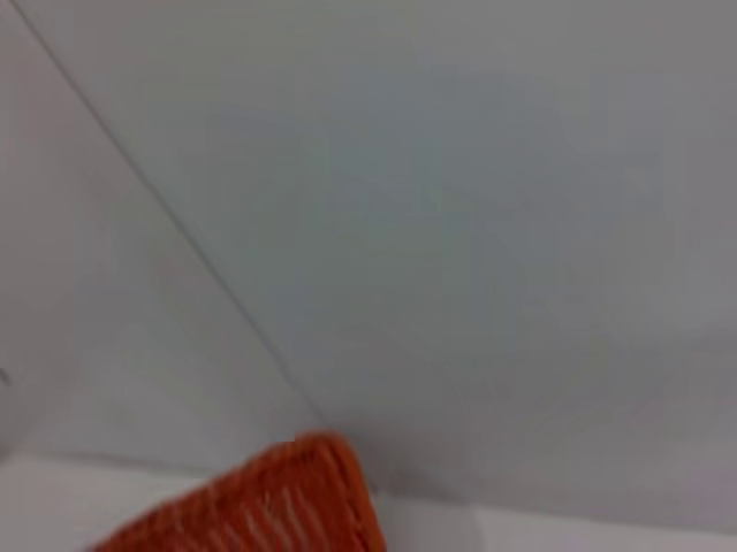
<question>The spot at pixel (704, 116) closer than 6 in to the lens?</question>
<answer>no</answer>
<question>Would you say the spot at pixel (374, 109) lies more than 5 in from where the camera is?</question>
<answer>yes</answer>
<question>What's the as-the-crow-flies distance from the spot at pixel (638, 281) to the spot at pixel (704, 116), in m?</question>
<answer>~0.07 m</answer>
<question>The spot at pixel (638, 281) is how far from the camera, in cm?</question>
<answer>~28 cm</answer>
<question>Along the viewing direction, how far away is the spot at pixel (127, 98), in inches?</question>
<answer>~13 in</answer>
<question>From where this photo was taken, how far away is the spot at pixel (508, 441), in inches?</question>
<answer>~15 in</answer>
